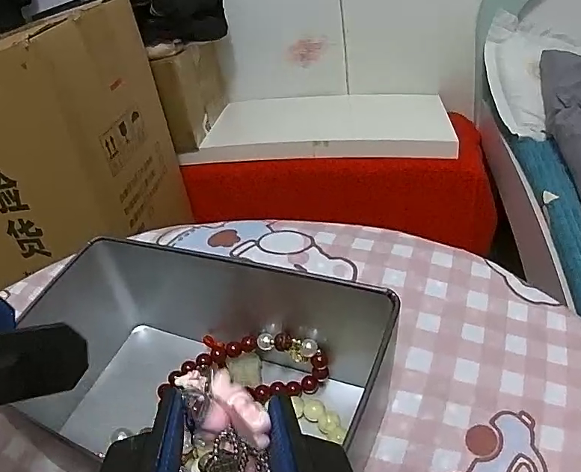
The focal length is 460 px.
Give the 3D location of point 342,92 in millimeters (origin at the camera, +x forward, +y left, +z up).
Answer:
(1300, -157, 417)

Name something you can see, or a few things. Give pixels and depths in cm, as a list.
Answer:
- small pink charm (235, 404): 12.0 cm

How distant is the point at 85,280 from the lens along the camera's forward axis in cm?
20.1

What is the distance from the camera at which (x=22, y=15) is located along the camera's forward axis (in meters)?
1.052

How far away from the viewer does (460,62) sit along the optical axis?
46.55 inches

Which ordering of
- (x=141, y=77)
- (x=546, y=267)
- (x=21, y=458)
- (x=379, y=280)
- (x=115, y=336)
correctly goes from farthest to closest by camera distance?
(x=141, y=77), (x=546, y=267), (x=379, y=280), (x=115, y=336), (x=21, y=458)

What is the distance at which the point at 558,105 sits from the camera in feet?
2.815

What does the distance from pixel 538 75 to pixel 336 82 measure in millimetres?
569

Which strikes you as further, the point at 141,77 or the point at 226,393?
the point at 141,77

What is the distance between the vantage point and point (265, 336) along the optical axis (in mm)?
202

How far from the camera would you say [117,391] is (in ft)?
0.693

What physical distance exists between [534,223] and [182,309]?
773 mm

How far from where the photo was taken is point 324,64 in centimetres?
125.5

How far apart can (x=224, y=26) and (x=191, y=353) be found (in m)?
1.080

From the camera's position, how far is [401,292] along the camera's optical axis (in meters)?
0.242

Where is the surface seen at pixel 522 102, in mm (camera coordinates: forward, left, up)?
(969, -555, 323)

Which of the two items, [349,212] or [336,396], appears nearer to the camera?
[336,396]

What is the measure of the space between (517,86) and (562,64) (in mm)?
139
